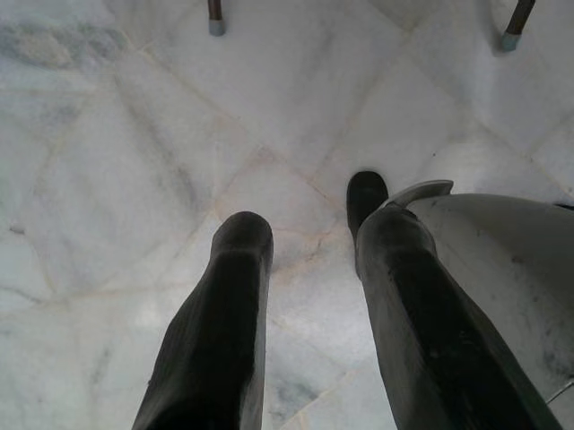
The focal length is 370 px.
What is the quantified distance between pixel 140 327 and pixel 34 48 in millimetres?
526

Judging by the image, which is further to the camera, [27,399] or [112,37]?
[27,399]

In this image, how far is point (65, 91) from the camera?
24.68 inches

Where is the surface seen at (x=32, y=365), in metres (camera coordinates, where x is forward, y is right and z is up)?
(0.702, -0.494, -0.295)

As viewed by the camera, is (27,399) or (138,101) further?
(27,399)

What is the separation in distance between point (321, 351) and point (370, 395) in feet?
0.370

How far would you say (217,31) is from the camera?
58.9cm

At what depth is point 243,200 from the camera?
60.7 cm

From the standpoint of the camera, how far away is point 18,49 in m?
0.641

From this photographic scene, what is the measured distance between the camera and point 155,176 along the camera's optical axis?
0.621 m

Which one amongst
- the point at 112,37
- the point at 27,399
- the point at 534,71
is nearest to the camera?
the point at 534,71

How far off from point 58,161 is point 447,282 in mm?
729

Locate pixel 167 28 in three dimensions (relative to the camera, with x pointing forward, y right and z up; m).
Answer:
(0.602, -0.201, 0.308)

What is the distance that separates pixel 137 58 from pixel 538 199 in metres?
0.686

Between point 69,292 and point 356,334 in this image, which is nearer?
point 356,334

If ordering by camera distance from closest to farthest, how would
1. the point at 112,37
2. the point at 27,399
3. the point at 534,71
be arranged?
the point at 534,71
the point at 112,37
the point at 27,399

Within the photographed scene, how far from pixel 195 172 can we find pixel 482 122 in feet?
1.513

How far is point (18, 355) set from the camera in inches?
27.73

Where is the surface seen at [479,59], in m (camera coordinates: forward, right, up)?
(0.560, 0.295, 0.238)

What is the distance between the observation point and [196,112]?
599 mm

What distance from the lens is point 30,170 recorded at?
0.654 metres

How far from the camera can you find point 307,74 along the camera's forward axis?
0.579m

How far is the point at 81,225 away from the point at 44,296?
0.161 meters
